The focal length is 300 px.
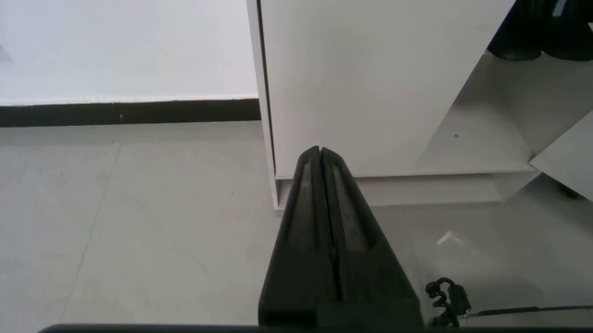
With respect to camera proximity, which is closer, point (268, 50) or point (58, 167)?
point (268, 50)

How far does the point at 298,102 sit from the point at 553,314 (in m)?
0.523

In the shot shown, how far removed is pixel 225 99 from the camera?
2.054ft

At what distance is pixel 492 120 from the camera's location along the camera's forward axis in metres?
0.508

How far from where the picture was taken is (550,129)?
1.429ft

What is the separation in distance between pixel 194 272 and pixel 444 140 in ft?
1.511

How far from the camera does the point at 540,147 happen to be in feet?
1.494

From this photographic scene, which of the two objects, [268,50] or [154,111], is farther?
[154,111]

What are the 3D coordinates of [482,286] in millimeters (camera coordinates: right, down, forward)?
(306, 191, 490)

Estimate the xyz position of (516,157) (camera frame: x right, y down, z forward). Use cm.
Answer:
(34.8, -1.8, 47.1)

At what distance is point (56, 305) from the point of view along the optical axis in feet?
1.536

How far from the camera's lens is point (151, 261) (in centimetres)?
50.5

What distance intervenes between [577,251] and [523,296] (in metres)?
0.146

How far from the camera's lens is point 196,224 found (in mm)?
542

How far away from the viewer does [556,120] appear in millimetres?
426

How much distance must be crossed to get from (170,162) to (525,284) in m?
0.674

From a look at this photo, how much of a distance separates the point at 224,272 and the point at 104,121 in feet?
1.421

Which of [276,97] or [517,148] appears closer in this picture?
[276,97]

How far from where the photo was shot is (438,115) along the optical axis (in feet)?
1.168

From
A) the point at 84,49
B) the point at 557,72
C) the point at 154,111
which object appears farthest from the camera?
the point at 154,111

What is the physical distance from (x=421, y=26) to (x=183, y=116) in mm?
525

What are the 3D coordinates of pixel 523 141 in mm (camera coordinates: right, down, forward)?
(370, -44, 485)

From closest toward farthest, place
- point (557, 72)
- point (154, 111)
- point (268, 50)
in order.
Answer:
point (268, 50) → point (557, 72) → point (154, 111)
